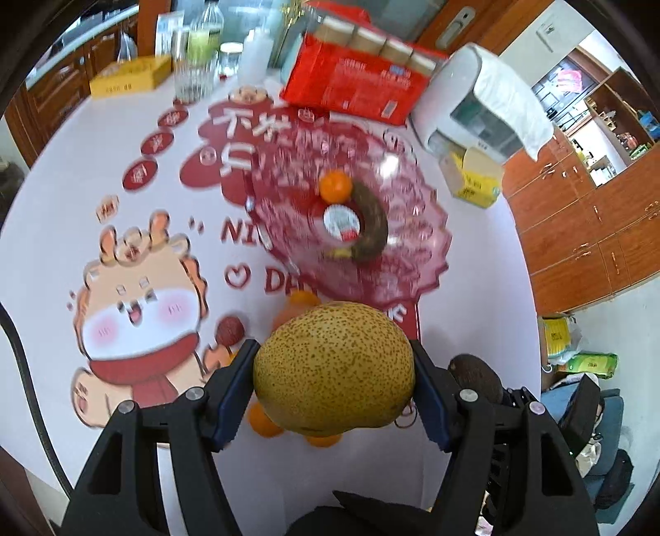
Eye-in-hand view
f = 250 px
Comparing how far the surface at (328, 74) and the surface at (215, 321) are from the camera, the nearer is the surface at (215, 321).
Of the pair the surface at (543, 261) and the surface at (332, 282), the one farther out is the surface at (543, 261).
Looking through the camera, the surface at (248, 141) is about 34 centimetres away.
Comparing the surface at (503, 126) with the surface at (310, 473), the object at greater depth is the surface at (503, 126).
